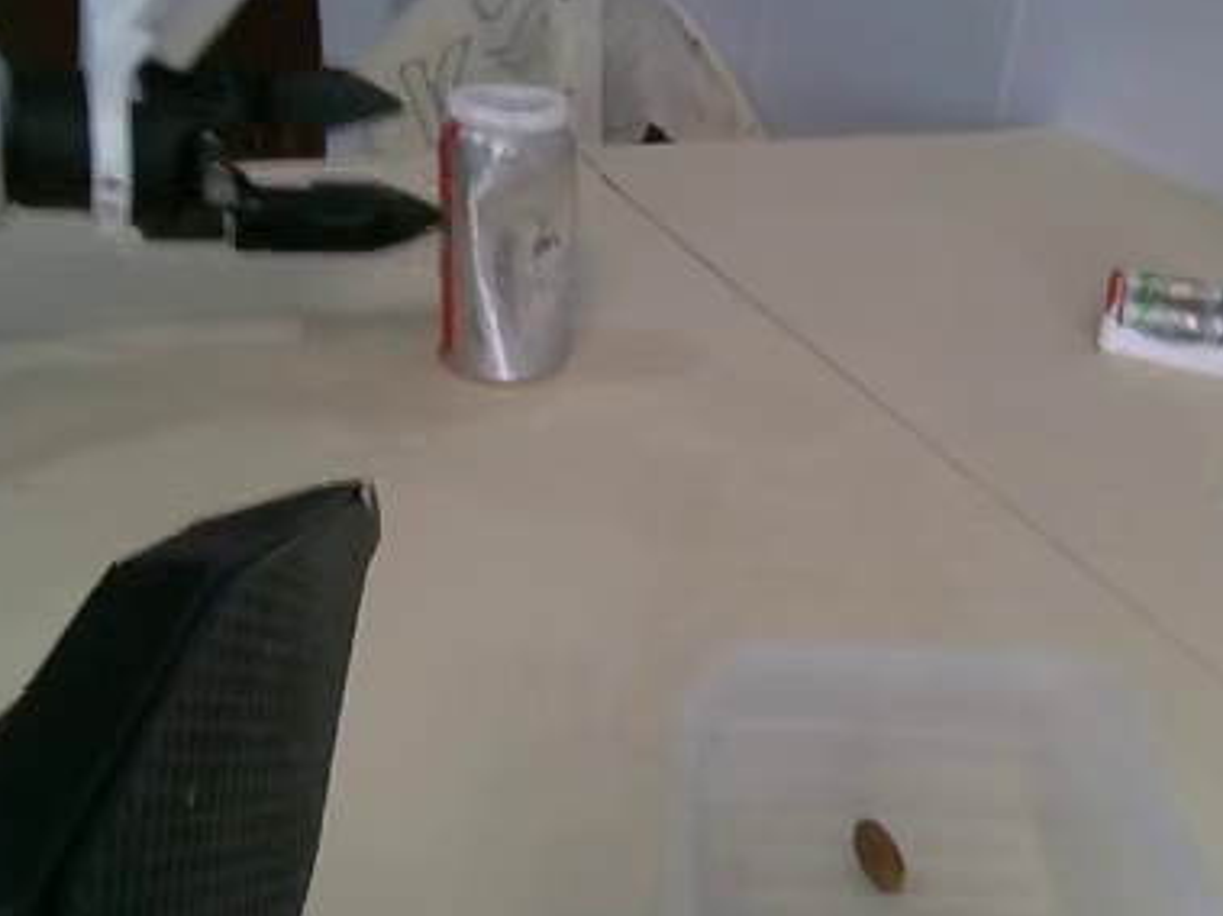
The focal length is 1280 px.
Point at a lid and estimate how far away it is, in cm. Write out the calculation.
Location: (488, 108)
Edge pixels: (450, 109), (569, 109)
Size in the image = 569 - 450 = 119 px
Physical size ≈ 4.3 cm
Depth = focal length * physical size / size in the image = 1280 * 4.3 / 119 = 46.3 cm
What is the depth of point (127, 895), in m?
0.061
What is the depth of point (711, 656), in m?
0.367
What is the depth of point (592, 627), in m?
0.374
